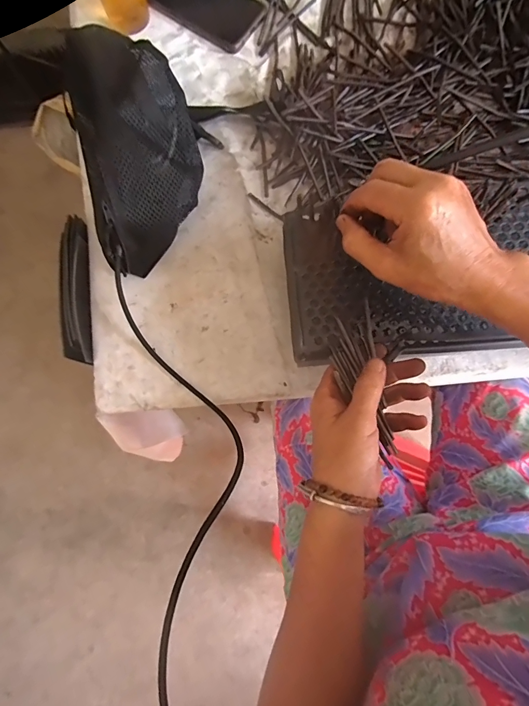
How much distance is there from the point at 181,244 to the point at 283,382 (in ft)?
0.656

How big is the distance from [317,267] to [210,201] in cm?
18.1

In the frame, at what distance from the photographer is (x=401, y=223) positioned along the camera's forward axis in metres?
0.247

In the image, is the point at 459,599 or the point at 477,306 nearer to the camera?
the point at 477,306

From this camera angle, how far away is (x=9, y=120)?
1.171 metres

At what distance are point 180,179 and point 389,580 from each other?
1.419ft

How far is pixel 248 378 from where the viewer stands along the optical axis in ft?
1.353

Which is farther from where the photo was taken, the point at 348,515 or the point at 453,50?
the point at 453,50

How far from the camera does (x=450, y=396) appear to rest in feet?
1.697

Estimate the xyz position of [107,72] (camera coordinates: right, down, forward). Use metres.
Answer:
(-0.154, -0.275, 0.374)

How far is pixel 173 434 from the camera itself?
55.4 cm

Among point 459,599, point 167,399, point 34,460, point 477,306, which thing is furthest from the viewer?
point 34,460

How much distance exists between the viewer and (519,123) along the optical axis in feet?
1.405

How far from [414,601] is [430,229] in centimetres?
29.0

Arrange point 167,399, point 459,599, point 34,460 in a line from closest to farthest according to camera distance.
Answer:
point 459,599 → point 167,399 → point 34,460

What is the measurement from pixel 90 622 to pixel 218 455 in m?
0.502

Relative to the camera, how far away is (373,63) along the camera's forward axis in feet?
1.517

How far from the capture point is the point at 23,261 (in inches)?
46.24

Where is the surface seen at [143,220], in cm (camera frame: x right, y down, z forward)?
(-12.3, -13.4, 38.6)

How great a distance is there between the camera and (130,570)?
95.3 cm

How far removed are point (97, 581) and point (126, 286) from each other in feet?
2.848

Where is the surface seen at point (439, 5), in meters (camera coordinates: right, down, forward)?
(0.215, -0.428, 0.469)

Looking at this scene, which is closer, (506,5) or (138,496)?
(506,5)
